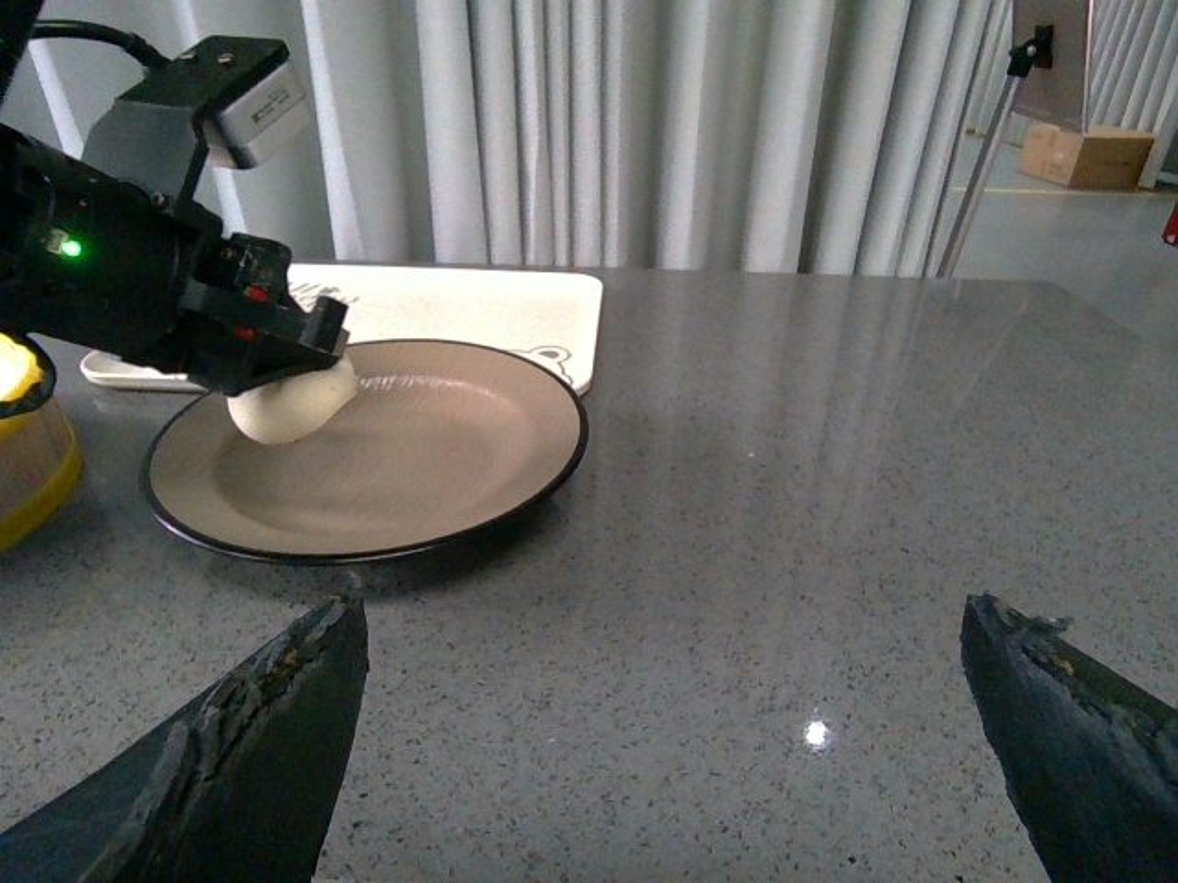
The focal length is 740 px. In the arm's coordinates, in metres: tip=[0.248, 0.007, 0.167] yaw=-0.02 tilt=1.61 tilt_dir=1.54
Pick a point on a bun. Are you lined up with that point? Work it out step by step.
Bun: pixel (289, 405)
Going straight down, the gripper lands: below the image
Gap right in the image ≈ -0.153 m
Gap up in the image ≈ 0.243 m
Image right, in the arm's axes = (cos(yaw), sin(yaw)) = (cos(-0.02), sin(-0.02)) = (1.000, -0.020)
Image up, in the arm's axes = (-sin(yaw), cos(yaw)) = (0.020, 1.000)
Move = gap right × image right + gap up × image up = -0.153 × (1.000, -0.020) + 0.243 × (0.020, 1.000) = (-0.148, 0.246) m
Target = tip + move = (0.248, 0.007) + (-0.148, 0.246) = (0.100, 0.253) m
Length of the move = √((-0.148)² + 0.246²) = 0.287 m
Lined up (within 0.02 m)? 0.287 ≥ 0.02, so no
